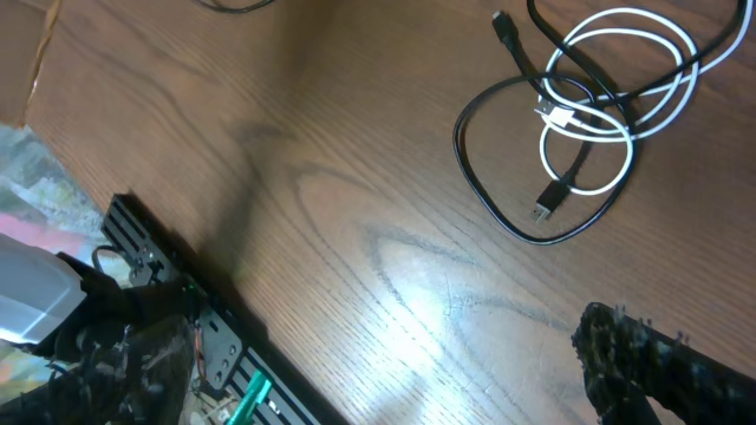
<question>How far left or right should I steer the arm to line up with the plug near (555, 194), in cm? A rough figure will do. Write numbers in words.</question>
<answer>right: thirteen centimetres</answer>
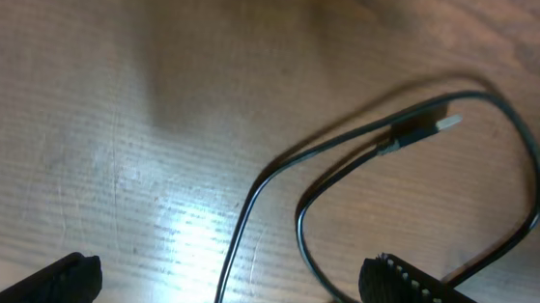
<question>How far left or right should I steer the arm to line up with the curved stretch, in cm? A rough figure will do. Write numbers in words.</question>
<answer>right: seventeen centimetres</answer>
